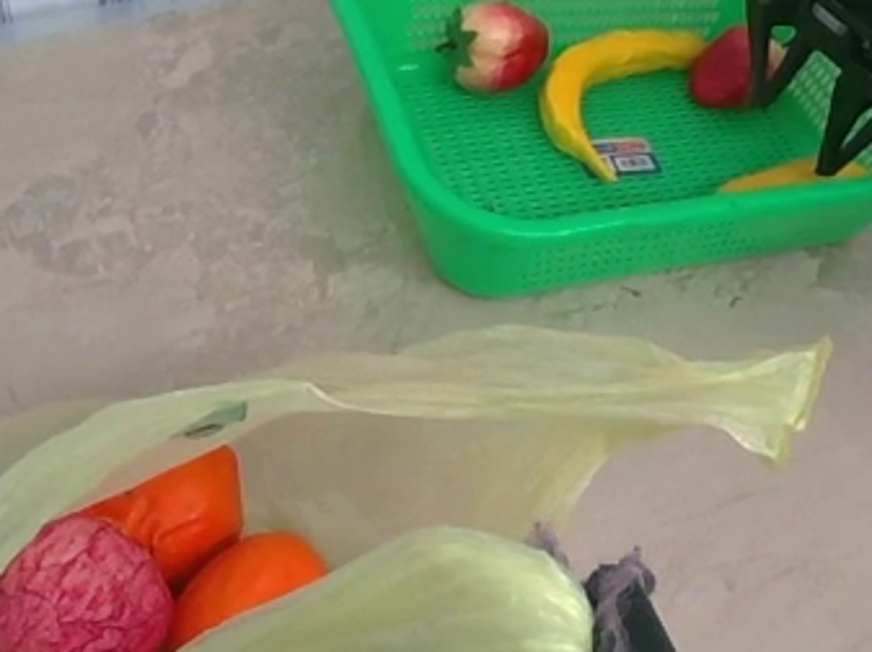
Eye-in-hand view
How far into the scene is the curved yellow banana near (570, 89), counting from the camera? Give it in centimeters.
66 cm or so.

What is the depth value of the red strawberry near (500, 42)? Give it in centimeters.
Its depth is about 64 cm.

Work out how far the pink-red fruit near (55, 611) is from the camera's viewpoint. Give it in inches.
The pink-red fruit near (55, 611) sits about 13 in away.

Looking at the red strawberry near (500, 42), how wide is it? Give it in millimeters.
Around 58 mm across.

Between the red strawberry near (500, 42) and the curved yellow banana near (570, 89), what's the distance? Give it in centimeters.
They're about 5 cm apart.

